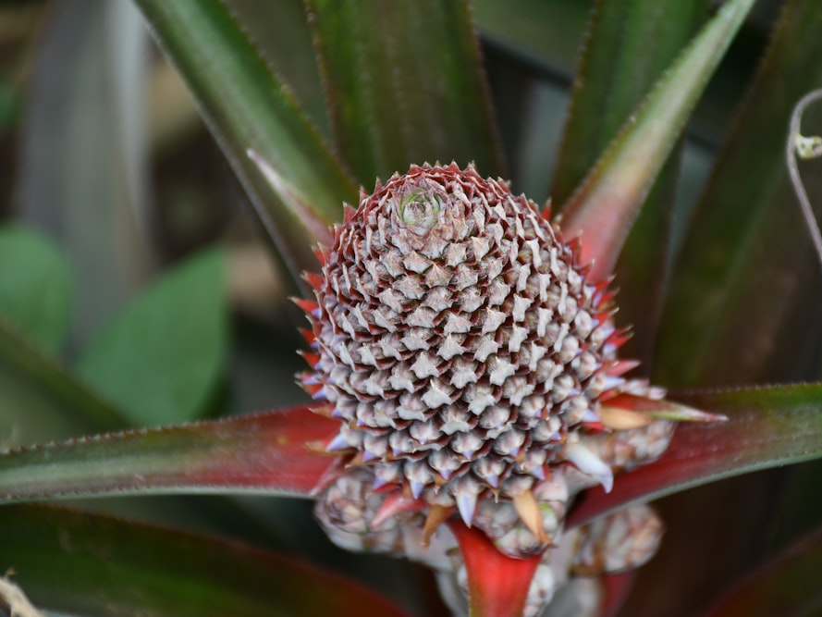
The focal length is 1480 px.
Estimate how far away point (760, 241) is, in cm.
47.1
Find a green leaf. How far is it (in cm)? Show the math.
Position in the image: (165, 346)
Edges: (123, 407), (221, 253)
Size in the image = √((221 - 123)² + (407 - 253)²) = 183 px
Real size ≈ 7.0 cm
Depth = focal length · real size / size in the image = 1480 · 7.0 / 183 = 56.6 cm
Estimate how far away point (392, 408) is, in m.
0.391
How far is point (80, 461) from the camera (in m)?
0.398
